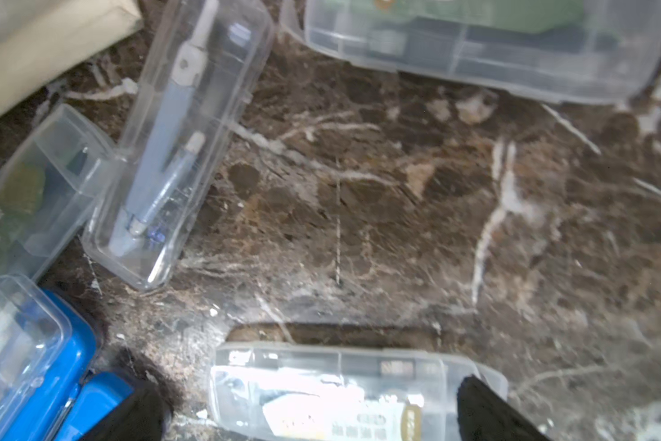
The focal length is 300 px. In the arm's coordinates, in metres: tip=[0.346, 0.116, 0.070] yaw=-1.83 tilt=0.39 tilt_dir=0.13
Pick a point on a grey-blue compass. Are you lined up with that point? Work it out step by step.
Grey-blue compass: at (177, 128)
Spot straight below the gripper: (328, 318)
Offset right in the image ≈ -0.072 m
Offset up in the image ≈ 0.088 m
Image right, in the arm's axes = (cos(yaw), sin(yaw)) = (cos(-1.83), sin(-1.83)) = (-0.256, -0.967)
Image up, in the arm's axes = (-sin(yaw), cos(yaw)) = (0.967, -0.256)
Move = offset right × image right + offset up × image up = -0.072 × (-0.256, -0.967) + 0.088 × (0.967, -0.256) = (0.104, 0.047) m
Target = tip + move = (0.346, 0.116) + (0.104, 0.047) = (0.450, 0.163) m
Length of the move = √(0.104² + 0.047²) = 0.114 m
Lined up (within 0.02 m)? 0.114 ≥ 0.02, so no
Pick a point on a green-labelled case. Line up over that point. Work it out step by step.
Green-labelled case: at (485, 17)
Spot straight below the gripper: (328, 318)
Offset right in the image ≈ 0.059 m
Offset up in the image ≈ 0.119 m
Image right, in the arm's axes = (cos(yaw), sin(yaw)) = (cos(-1.83), sin(-1.83)) = (-0.256, -0.967)
Image up, in the arm's axes = (-sin(yaw), cos(yaw)) = (0.967, -0.256)
Move = offset right × image right + offset up × image up = 0.059 × (-0.256, -0.967) + 0.119 × (0.967, -0.256) = (0.100, -0.088) m
Target = tip + move = (0.346, 0.116) + (0.100, -0.088) = (0.446, 0.028) m
Length of the move = √(0.100² + (-0.088)²) = 0.133 m
Already lined up (within 0.02 m)? 0.133 ≥ 0.02, so no
